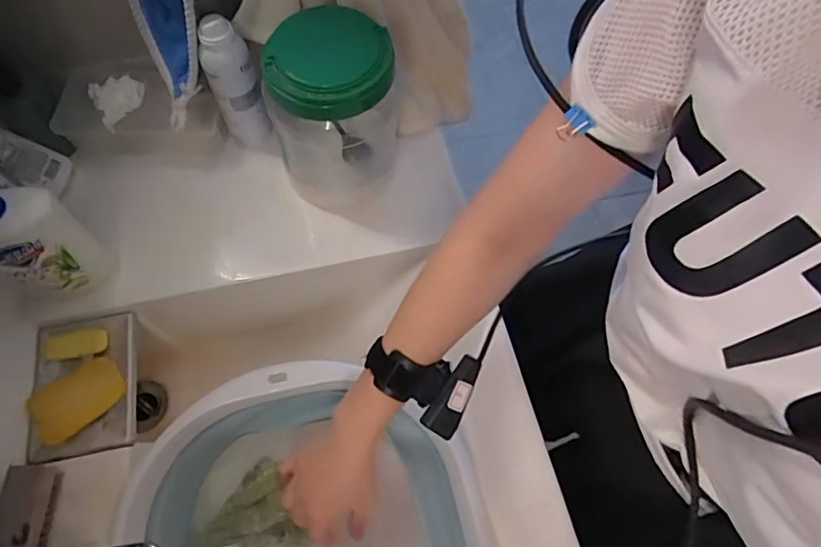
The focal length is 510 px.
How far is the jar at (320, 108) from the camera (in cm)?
51.4
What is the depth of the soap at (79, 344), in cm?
53.1
